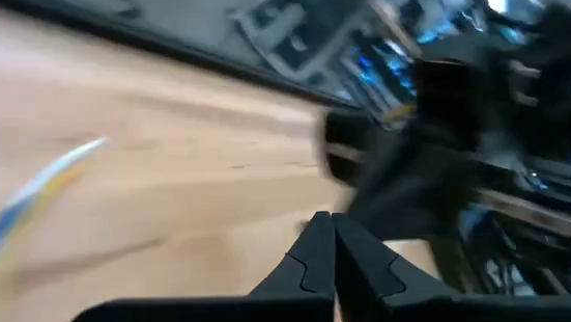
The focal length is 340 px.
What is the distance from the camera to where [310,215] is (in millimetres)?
331

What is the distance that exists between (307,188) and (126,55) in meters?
0.207

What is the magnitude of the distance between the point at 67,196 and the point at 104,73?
4.45 inches

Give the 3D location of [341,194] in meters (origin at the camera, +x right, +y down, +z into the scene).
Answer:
(0.068, 0.041, 0.404)

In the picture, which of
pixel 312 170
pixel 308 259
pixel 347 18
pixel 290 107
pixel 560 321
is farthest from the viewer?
pixel 347 18

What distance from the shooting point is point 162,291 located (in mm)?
185

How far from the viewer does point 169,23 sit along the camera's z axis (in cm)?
195.6

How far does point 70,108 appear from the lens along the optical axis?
0.216 metres

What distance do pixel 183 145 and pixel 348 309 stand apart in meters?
0.215

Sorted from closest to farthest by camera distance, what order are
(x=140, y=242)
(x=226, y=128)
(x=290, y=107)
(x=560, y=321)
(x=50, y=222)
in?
(x=560, y=321), (x=50, y=222), (x=140, y=242), (x=226, y=128), (x=290, y=107)

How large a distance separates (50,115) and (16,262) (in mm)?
91

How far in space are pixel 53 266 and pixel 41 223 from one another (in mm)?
22

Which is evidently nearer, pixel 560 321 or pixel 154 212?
pixel 560 321

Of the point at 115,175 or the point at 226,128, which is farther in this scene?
the point at 226,128

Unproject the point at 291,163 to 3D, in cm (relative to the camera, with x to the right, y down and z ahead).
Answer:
(0.7, 0.3, 36.7)

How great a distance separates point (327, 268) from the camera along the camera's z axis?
0.218 feet

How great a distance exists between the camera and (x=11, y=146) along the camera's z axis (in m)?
0.177

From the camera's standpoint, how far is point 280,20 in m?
2.213

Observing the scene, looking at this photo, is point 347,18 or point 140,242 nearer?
point 140,242

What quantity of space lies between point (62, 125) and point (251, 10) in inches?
88.46

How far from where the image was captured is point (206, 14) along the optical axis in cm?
223.7

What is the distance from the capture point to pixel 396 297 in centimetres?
5.5

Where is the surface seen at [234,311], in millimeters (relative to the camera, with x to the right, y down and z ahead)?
(-5, 15, 34)
